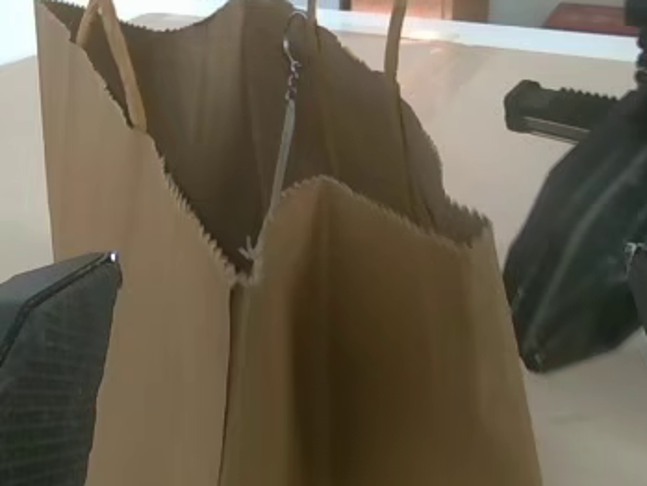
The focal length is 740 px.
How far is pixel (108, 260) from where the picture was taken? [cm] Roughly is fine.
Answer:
10 cm
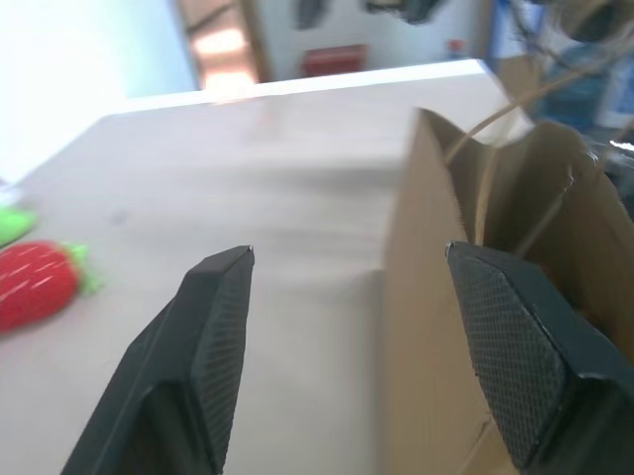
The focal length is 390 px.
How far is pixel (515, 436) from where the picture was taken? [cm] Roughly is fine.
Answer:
7 cm
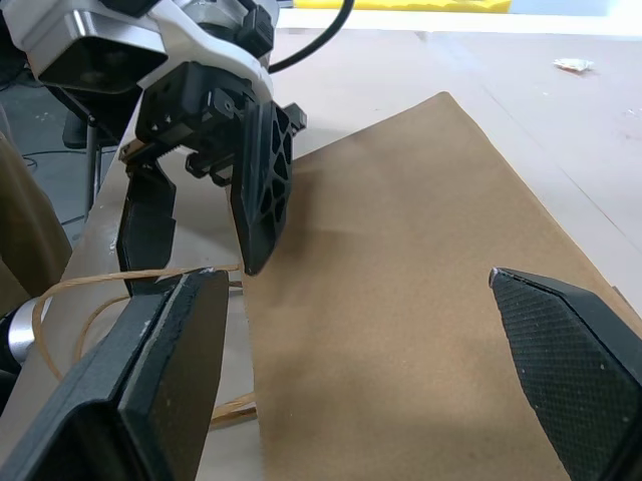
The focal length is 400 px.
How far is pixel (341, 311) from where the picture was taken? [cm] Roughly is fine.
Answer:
16 cm
